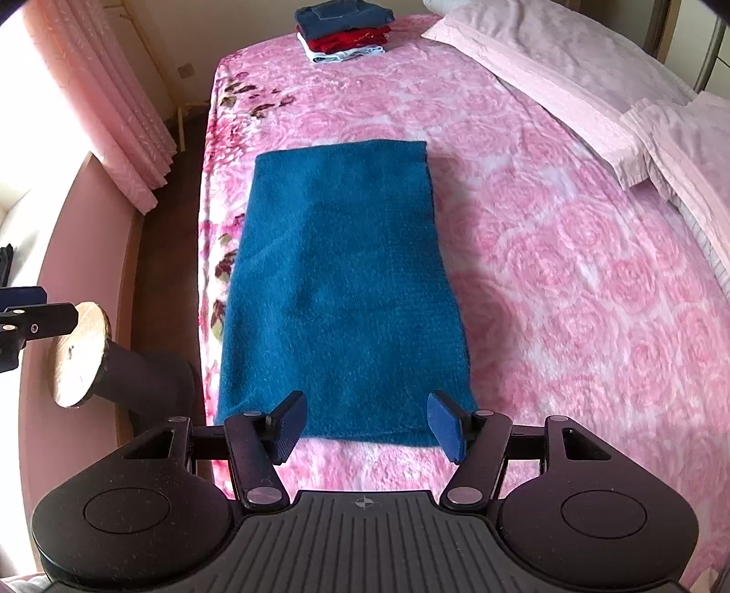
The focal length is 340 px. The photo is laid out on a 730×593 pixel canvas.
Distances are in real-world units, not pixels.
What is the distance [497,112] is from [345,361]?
64.6cm

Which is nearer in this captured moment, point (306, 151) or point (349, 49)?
point (306, 151)

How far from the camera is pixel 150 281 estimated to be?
124.3 cm

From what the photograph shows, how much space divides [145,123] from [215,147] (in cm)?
109.9

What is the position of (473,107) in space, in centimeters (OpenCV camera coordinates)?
(23.9, -46.9, 63.2)

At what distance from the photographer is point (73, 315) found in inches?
24.77

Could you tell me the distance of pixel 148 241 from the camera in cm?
134.3

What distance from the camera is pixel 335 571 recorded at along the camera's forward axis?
41 mm

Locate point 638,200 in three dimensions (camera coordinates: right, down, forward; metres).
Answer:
(0.540, -0.234, 0.490)

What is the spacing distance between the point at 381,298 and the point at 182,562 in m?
0.345

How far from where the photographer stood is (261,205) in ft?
1.536

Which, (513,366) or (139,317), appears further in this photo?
(139,317)

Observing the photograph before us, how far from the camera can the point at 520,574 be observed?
3.7 cm

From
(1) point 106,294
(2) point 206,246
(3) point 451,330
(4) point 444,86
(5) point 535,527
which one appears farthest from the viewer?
(1) point 106,294

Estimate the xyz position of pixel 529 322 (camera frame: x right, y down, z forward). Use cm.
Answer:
(21.6, 0.6, 42.0)

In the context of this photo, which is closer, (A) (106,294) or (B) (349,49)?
(B) (349,49)

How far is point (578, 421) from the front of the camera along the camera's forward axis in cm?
35.9

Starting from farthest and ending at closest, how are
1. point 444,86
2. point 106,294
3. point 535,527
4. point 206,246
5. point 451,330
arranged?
1. point 106,294
2. point 444,86
3. point 206,246
4. point 451,330
5. point 535,527

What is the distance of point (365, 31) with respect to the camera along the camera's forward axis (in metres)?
0.697

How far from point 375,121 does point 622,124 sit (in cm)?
50.7

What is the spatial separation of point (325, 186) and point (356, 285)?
17.5cm

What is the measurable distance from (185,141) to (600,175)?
2.082 meters

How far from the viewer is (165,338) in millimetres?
1124
